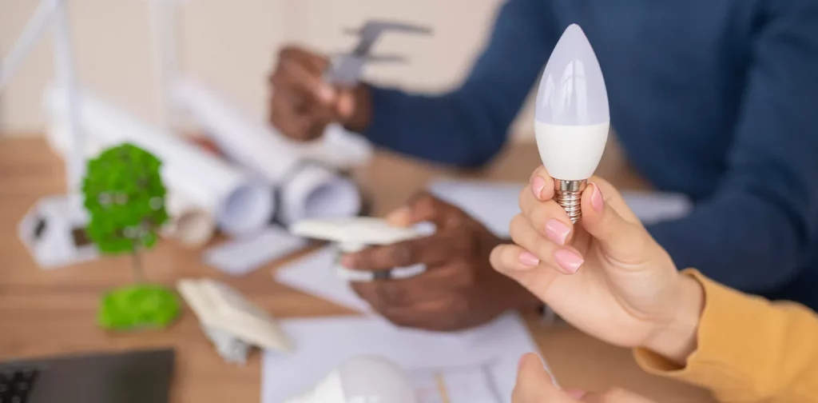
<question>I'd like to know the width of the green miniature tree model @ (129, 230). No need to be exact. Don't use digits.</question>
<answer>Six centimetres</answer>
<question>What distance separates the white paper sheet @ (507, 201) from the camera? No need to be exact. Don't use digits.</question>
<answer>One hundred two centimetres</answer>
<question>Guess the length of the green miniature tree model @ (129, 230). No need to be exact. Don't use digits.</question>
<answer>Fourteen centimetres</answer>
